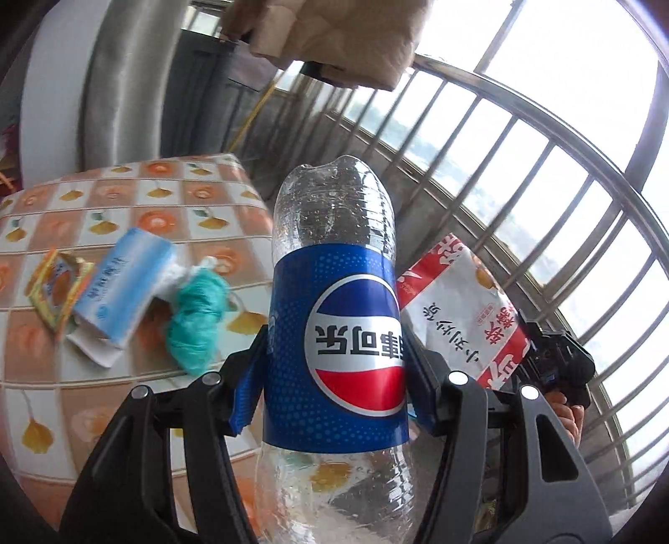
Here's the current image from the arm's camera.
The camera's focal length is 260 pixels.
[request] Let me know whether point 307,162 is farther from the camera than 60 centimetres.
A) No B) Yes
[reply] B
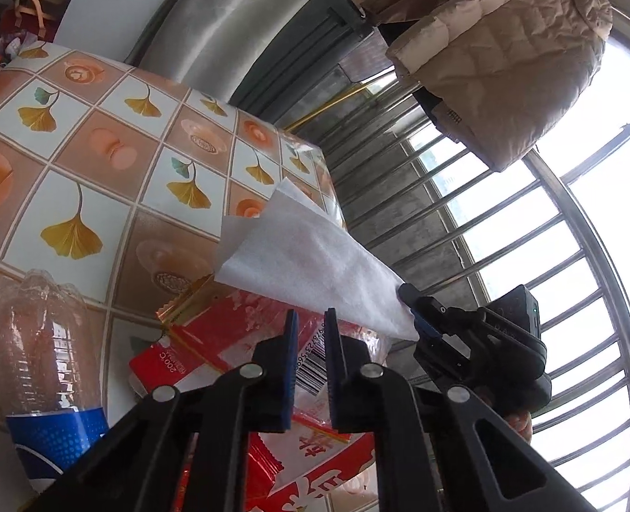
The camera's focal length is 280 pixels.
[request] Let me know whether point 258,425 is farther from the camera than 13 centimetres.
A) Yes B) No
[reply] B
